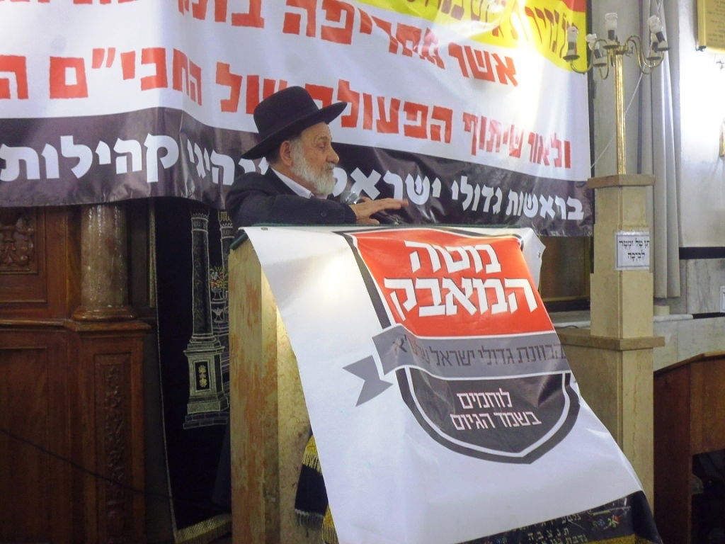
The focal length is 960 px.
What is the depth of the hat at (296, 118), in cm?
280.0
